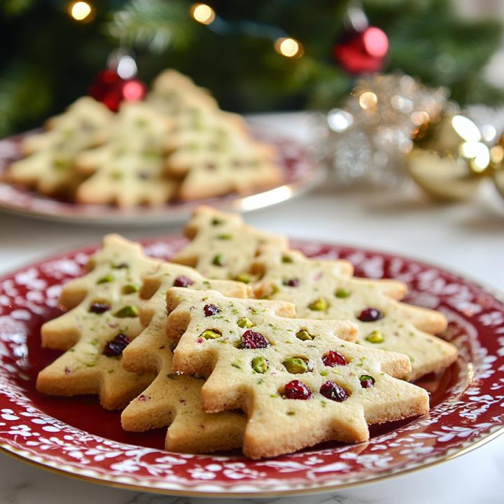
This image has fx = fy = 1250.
Along the camera's viewing axis, the gold ornament ball at (448,157) is 94.1 centimeters out.
To grasp the gold ornament ball at (448,157), the gripper must open about 6.3 centimeters.
